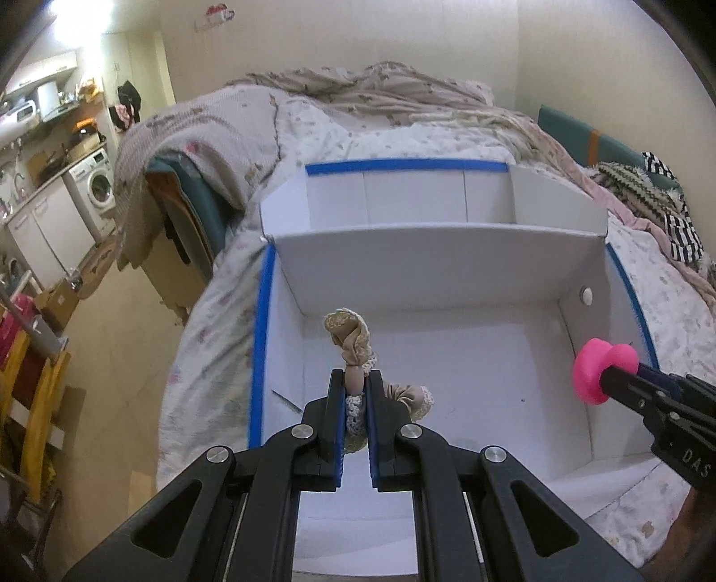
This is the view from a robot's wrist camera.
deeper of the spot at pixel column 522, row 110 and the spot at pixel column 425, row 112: The spot at pixel column 522, row 110.
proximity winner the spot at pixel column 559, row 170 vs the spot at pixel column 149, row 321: The spot at pixel column 559, row 170.
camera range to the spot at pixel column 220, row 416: 263 mm.
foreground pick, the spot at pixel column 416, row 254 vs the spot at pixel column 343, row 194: The spot at pixel column 416, row 254.
